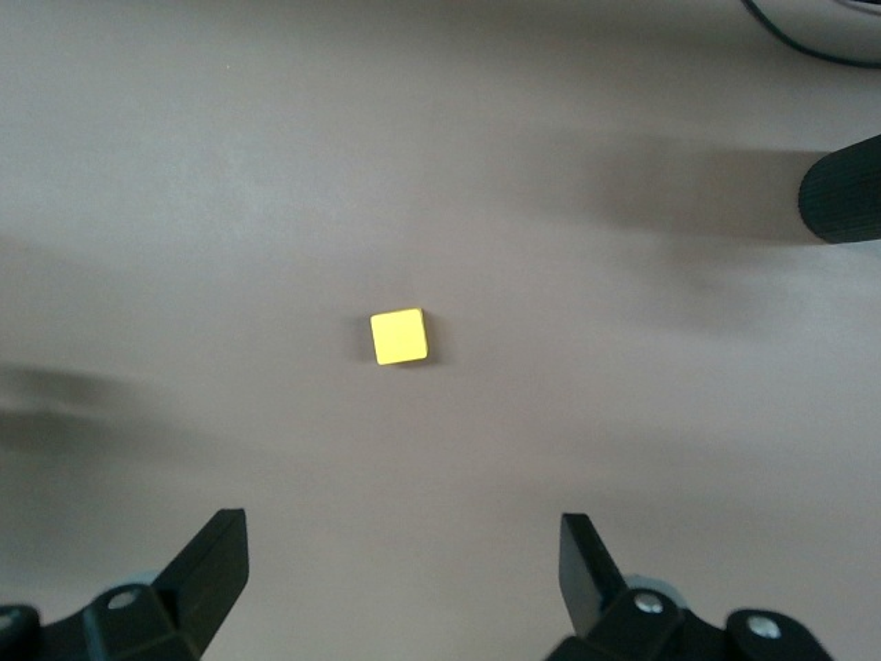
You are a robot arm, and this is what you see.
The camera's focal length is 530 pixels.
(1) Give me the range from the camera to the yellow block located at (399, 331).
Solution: About 52.8 centimeters
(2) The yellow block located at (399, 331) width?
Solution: About 4.9 centimeters
